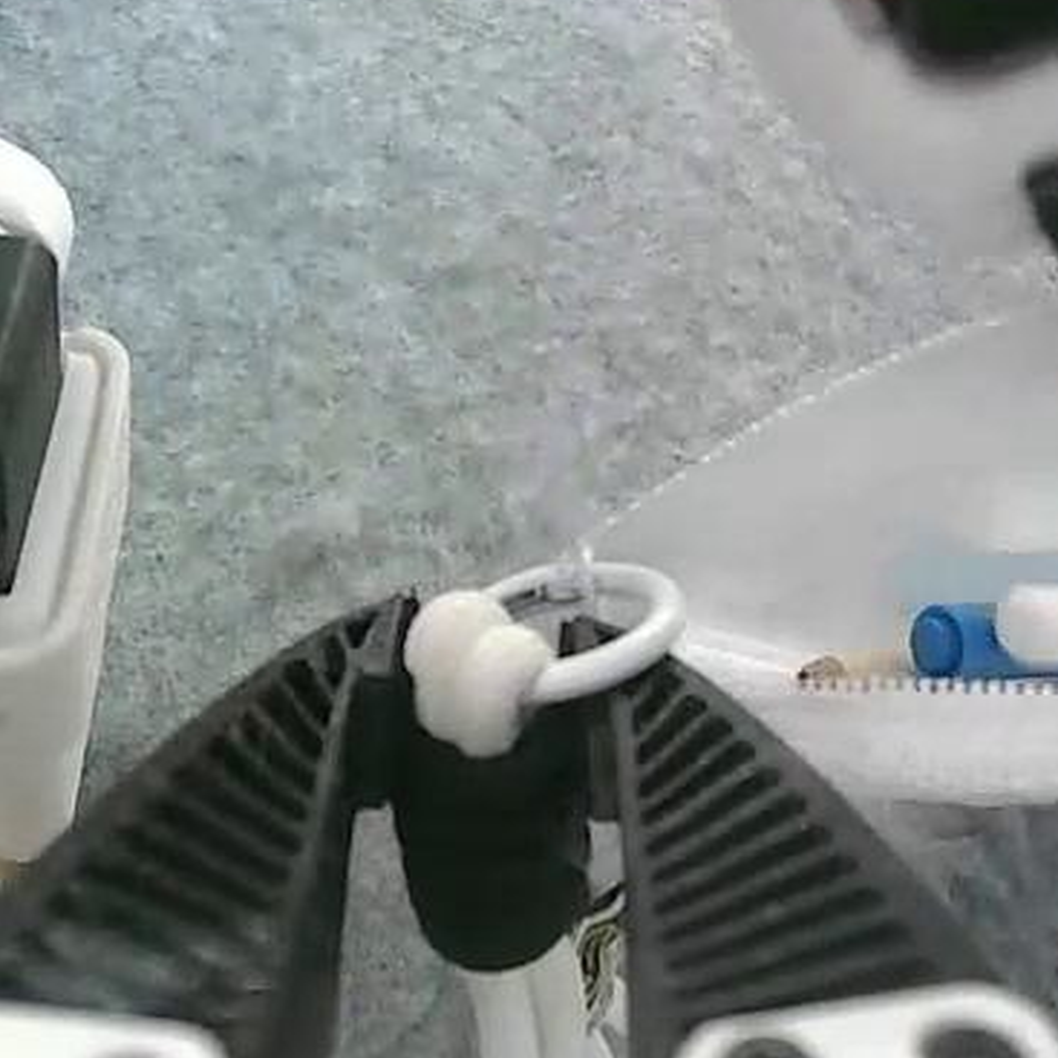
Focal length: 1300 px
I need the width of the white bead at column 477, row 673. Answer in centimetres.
1.3 centimetres

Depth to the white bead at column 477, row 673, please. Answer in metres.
0.114 metres

